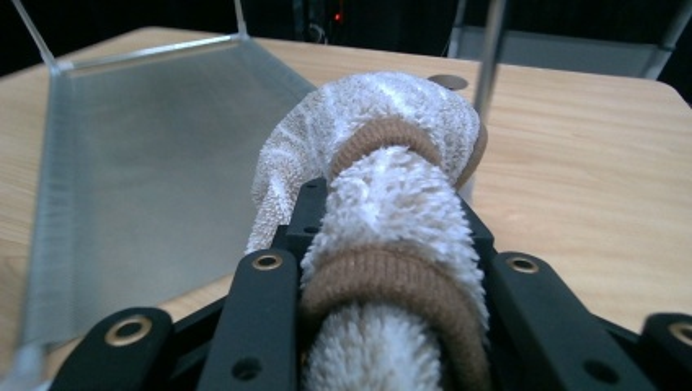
[request] Give the depth of the towel at column 392, row 220 relative to the camera. Answer in cm. Roughly is fine.
[reply] The depth at the towel at column 392, row 220 is 7 cm.
[request] From the spot at column 105, row 153, how far is the spot at column 459, row 264? Answer in cm. Roughly is fine.
[reply] The distance separating the spot at column 105, row 153 and the spot at column 459, row 264 is roughly 35 cm.
[request] Distance of the spot at column 105, row 153 from the lens? Answer in cm. Roughly is fine.
[reply] The distance from the camera to the spot at column 105, row 153 is 32 cm.
[request] Let me know the depth of the spot at column 66, row 206. Answer in cm. Roughly is fine.
[reply] From the viewpoint of this photo, the spot at column 66, row 206 is 26 cm away.
[request] Any idea how far the towel at column 392, row 220 is from the spot at column 320, row 171? Answer in cm. Roughly is fine.
[reply] The straight-line distance between the towel at column 392, row 220 and the spot at column 320, row 171 is 5 cm.
[request] Distance to the spot at column 539, row 64 exceeds distance to the spot at column 356, row 199 by how much? Answer in cm. Roughly is fine.
[reply] The extra depth of the spot at column 539, row 64 over the spot at column 356, row 199 is 139 cm.
